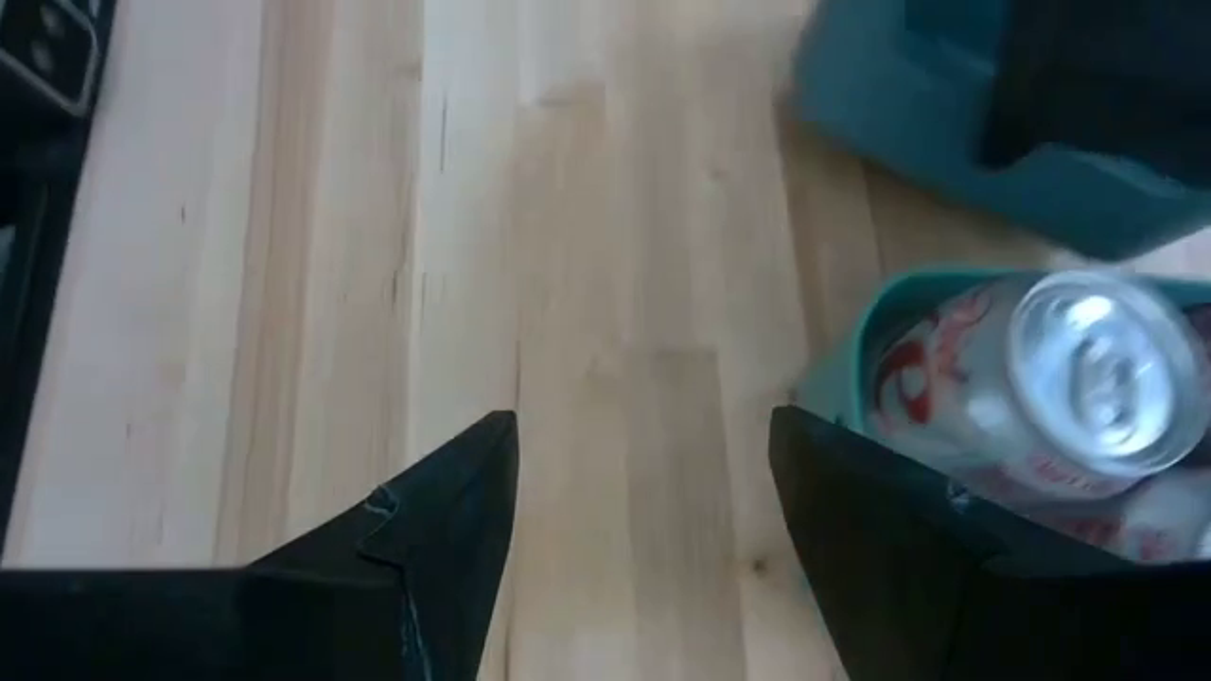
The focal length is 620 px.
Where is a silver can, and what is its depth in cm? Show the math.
Pixel: (1035, 394)
Opposite edges: (1027, 277), (1045, 501)
Apparent span = √((1045 − 1027)² + (501 − 277)²) = 225 px
Actual span ≈ 5.9 cm
Distance from the camera = focal length × actual span ÷ apparent span = 620 × 5.9 ÷ 225 = 16.3 cm
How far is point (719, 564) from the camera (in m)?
0.252
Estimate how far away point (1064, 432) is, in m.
0.150
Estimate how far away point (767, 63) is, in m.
0.322
